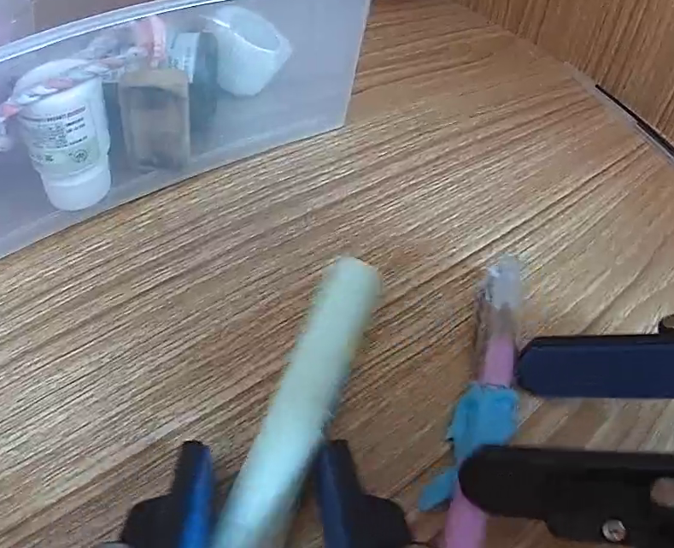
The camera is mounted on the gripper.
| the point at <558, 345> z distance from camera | 14.0 cm. |
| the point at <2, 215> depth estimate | 14.3 cm. |
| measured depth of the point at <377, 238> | 18.5 cm. |
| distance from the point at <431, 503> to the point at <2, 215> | 15.5 cm. |
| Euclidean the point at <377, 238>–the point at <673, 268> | 14.2 cm. |
